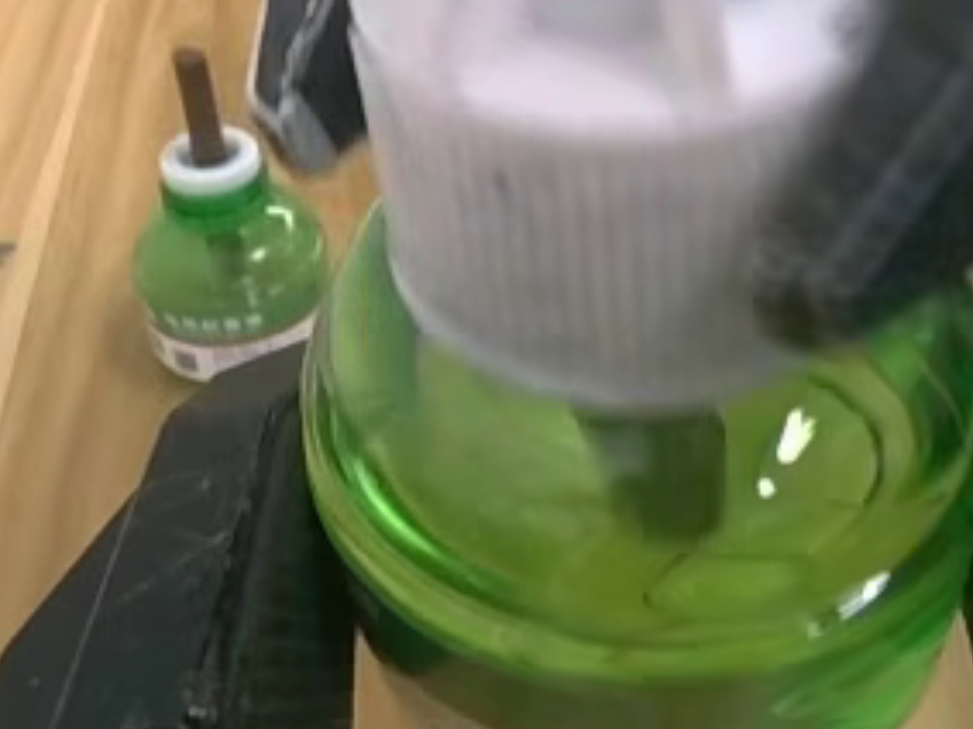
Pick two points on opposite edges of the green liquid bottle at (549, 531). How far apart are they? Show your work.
Actual size ≈ 3.7 cm
Edge pixels: (317, 500), (961, 587)
Apparent size = sqrt((961 - 317)^2 + (587 - 500)^2) = 650 px
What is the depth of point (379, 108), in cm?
6.1
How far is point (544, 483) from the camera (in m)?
0.070
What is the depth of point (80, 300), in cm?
33.7
